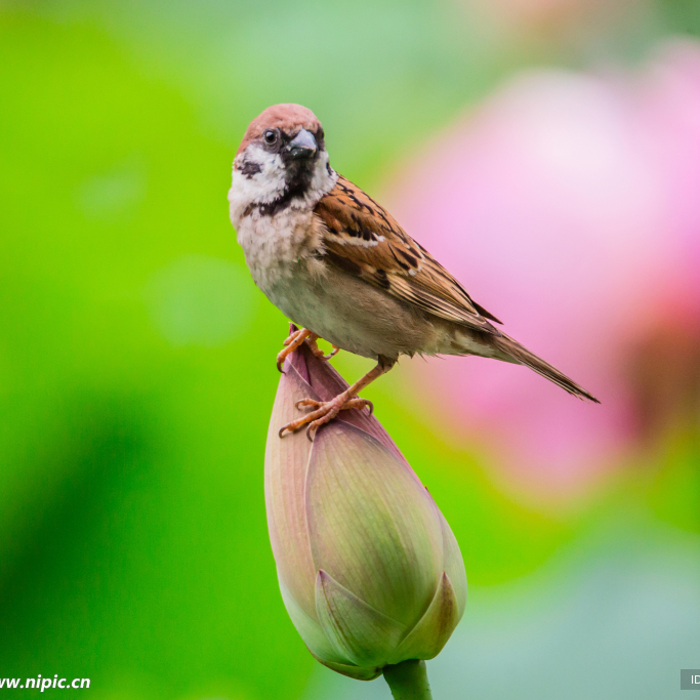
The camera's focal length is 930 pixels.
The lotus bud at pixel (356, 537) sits 0.243 meters from the camera.
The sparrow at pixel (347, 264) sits 0.308 meters from the camera.
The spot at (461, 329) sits 0.322 meters from the camera.
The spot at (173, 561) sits 0.433 meters from the camera.
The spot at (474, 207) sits 0.374 meters from the camera.
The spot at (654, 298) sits 0.383 meters from the camera.
